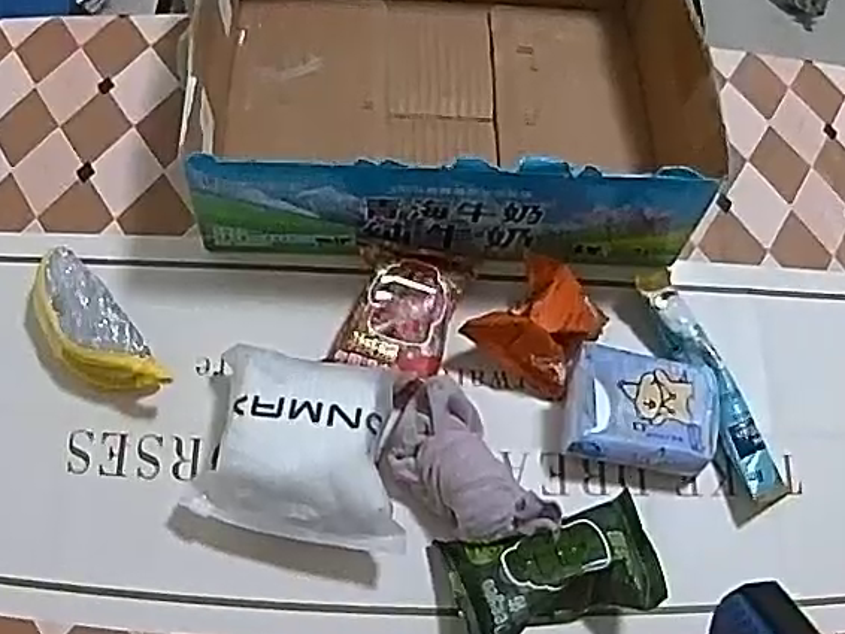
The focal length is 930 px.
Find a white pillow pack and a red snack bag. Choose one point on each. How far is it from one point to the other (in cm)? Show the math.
White pillow pack: pixel (300, 449), depth: about 42.3 cm
Red snack bag: pixel (396, 314), depth: about 48.0 cm
Difference across the image: about 7.9 cm
Depth difference = 48.0 - 42.3 = 5.7 cm
Straight-line distance = sqrt(difference across the image^2 + depth difference^2) = sqrt(7.9^2 + 5.7^2) = 9.7 cm
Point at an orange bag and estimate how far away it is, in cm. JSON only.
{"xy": [532, 321], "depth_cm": 46.1}
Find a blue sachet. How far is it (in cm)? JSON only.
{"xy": [732, 402], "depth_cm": 46.4}
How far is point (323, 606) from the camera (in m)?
0.428
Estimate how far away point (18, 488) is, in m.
0.457
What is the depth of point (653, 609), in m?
0.427
